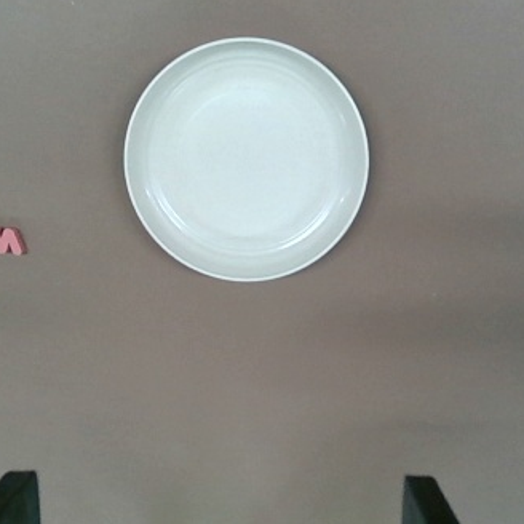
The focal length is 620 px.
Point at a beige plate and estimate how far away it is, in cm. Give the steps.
Pixel: (245, 158)
Opposite edges: (123, 160), (369, 160)
Size in the image = 369 - 123 = 246 px
Physical size ~ 19.9 cm
Depth = focal length * physical size / size in the image = 620 * 19.9 / 246 = 50.2 cm
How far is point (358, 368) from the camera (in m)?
0.59
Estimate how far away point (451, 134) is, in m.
0.52
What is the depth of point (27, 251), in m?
0.55
